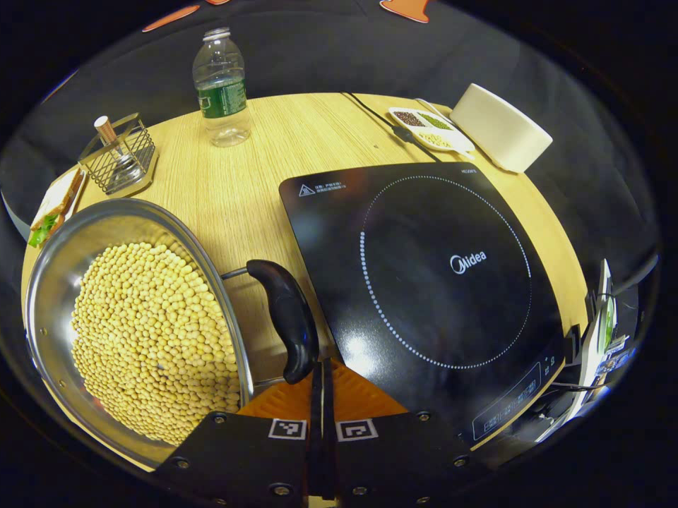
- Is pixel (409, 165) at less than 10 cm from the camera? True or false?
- false
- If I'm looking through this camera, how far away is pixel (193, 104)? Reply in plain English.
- 28.5 cm.
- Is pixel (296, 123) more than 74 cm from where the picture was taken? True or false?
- false
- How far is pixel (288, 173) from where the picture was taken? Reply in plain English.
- Estimated at 24.1 cm.
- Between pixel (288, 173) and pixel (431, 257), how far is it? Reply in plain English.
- Approximately 18.5 cm.
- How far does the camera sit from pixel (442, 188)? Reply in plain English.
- Maybe 20.5 cm.
